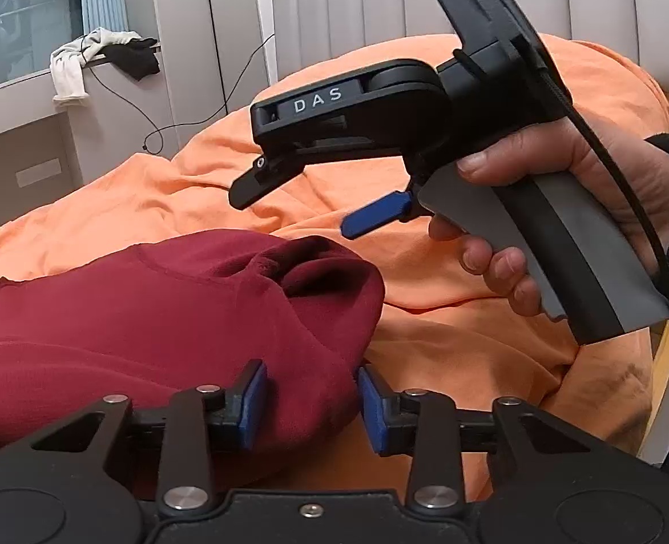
**Question:** Depth reading at pixel (495, 75)? Reply in plain English.
**Answer:** The depth is 14.9 cm.

**Question:** Find the distance between pixel (95, 149) and the camera. Reply in plain English.
**Answer:** I'd say 154.8 cm.

**Question:** 8 cm — is pixel (367, 150) closer than that to the camera? Answer yes or no.
**Answer:** No

**Question:** what depth is pixel (217, 206) at
Reply in plain English.
**Answer:** 42.9 cm from the camera.

**Question:** Note to self: check how much farther pixel (53, 86) is from the camera than pixel (503, 266). Reply in plain English.
**Answer:** Looks like 117.1 cm.

**Question:** So how far away from us is pixel (83, 173) in this picture? Reply in plain English.
**Answer:** Roughly 154.4 cm from the viewpoint.

**Question:** Estimate how far pixel (83, 173) lies from pixel (95, 149) in the physical scene. Reply in plain English.
**Answer:** Somewhere around 11.5 cm.

